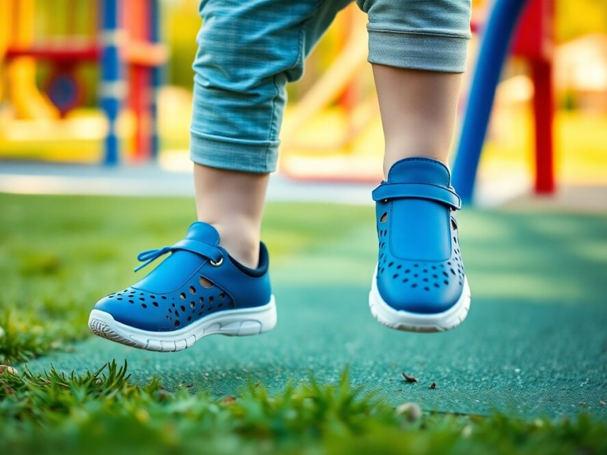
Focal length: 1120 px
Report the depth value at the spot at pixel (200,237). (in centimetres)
97.3 cm
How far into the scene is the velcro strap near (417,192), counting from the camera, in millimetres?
899 mm
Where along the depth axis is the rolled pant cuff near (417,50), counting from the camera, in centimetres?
89.7 cm
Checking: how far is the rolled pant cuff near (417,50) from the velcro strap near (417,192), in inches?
4.5 in
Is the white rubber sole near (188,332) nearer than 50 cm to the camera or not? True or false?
False
